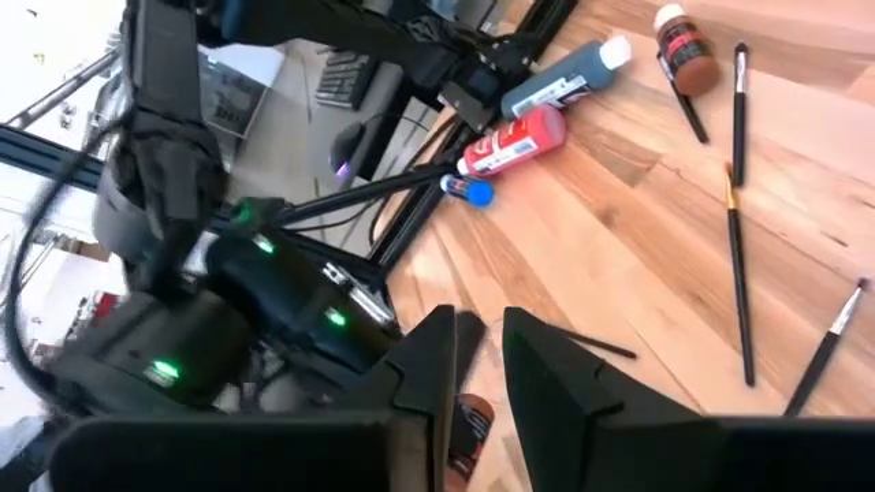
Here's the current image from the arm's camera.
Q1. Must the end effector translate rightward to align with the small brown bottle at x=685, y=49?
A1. Yes.

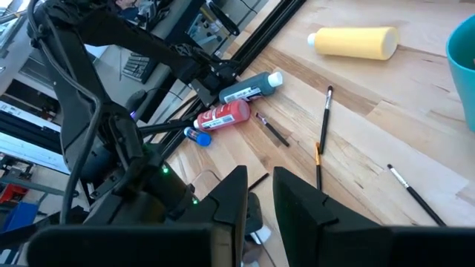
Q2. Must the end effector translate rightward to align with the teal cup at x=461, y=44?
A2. Yes.

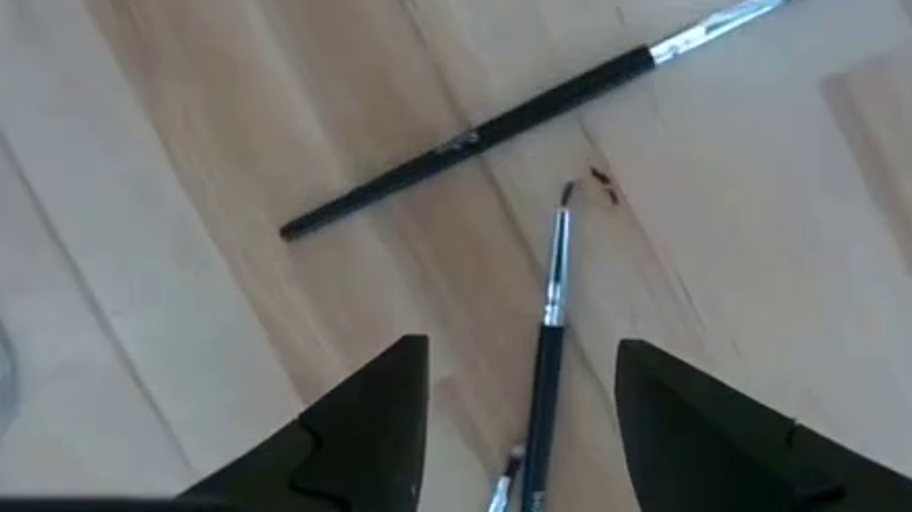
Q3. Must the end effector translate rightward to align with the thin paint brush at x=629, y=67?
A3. Yes.

